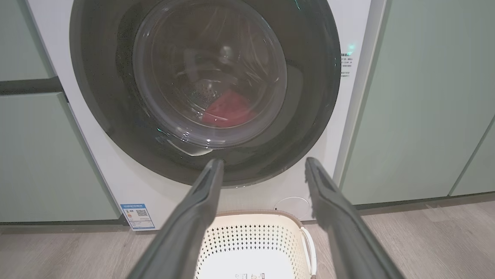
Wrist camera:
- camera-to-red clothes distance (mm): 484
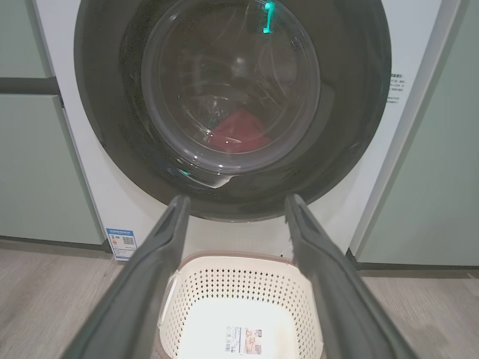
- camera-to-red clothes distance (mm): 472
